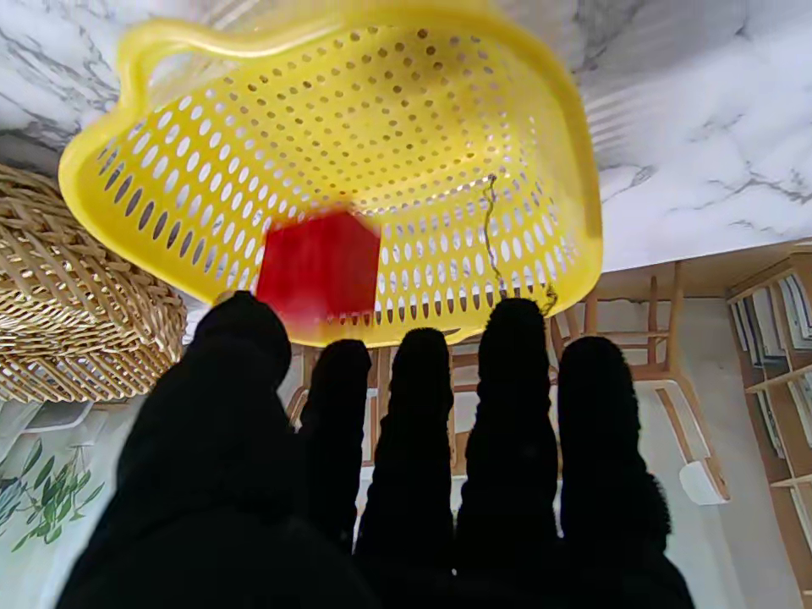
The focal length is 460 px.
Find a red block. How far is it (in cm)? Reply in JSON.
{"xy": [320, 266], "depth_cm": 20.9}
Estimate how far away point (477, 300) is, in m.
0.226
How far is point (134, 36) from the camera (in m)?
0.094
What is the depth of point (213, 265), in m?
0.205
